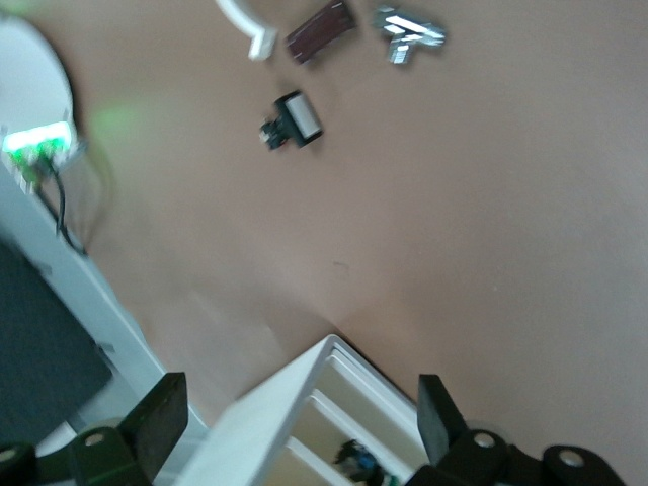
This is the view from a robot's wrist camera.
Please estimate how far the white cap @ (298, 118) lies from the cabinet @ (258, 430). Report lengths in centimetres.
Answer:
36.0 centimetres
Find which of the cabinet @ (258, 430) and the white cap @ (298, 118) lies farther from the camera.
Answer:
the cabinet
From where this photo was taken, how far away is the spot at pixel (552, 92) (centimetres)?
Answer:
30.7 centimetres
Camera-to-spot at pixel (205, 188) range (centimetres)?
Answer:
51.3 centimetres
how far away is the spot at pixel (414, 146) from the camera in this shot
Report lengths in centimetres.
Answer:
37.3 centimetres
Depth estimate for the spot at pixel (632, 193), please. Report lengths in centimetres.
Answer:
31.8 centimetres
